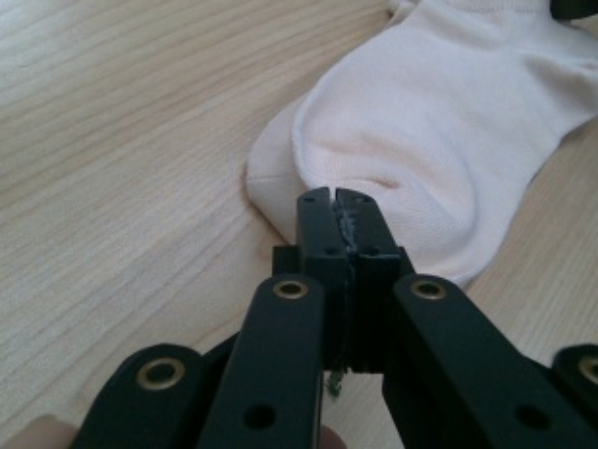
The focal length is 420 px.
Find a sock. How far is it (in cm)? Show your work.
Position in the image: (431, 122)
Edge pixels: (359, 46), (510, 219)
Size in pixels = √((510 - 359)² + (219 - 46)²) = 230 px
Actual size ≈ 8.1 cm
Depth = focal length · actual size / size in pixels = 420 · 8.1 / 230 = 14.8 cm
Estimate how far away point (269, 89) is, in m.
0.158
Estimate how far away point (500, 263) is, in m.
0.152
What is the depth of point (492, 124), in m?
0.160
